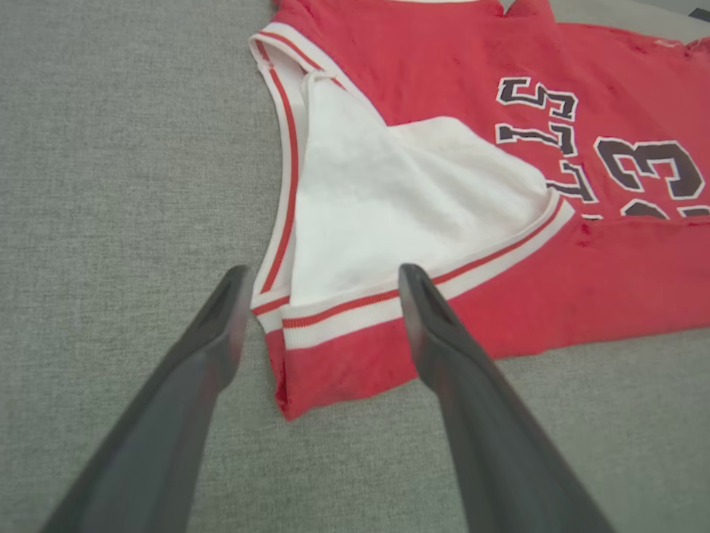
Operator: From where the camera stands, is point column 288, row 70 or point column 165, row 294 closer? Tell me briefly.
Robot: Point column 165, row 294 is the nearer one.
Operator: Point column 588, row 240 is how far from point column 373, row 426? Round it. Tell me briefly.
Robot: It's about 16 cm.
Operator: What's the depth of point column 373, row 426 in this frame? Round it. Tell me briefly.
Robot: Roughly 16 cm from the viewpoint.
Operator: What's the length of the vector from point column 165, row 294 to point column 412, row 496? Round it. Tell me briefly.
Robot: 13 cm
